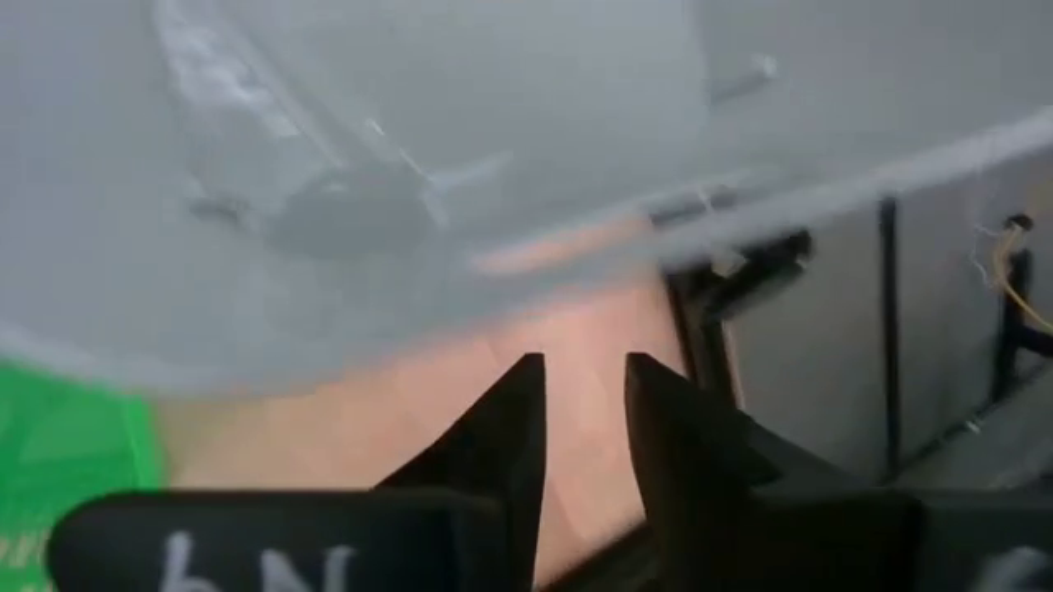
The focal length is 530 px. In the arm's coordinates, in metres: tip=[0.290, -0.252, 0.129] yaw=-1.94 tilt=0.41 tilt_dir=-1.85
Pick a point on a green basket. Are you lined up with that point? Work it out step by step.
Green basket: at (78, 438)
Spot straight below the gripper: (421, 241)
Offset right in the picture ≈ -0.138 m
Offset up in the picture ≈ -0.064 m
Picture right, in the arm's axes = (cos(yaw), sin(yaw)) = (cos(-1.94), sin(-1.94)) = (-0.361, -0.933)
Picture up, in the arm's axes = (-sin(yaw), cos(yaw)) = (0.933, -0.361)
Move = offset right · picture right + offset up · picture up = -0.138 · (-0.361, -0.933) + (-0.064) · (0.933, -0.361) = (-0.010, 0.152) m
New position = tip + move = (0.290, -0.252) + (-0.010, 0.152) = (0.280, -0.100) m
Distance to move = √((-0.010)² + 0.152²) = 0.152 m
Lined up (within 0.02 m)? 0.152 ≥ 0.02, so no
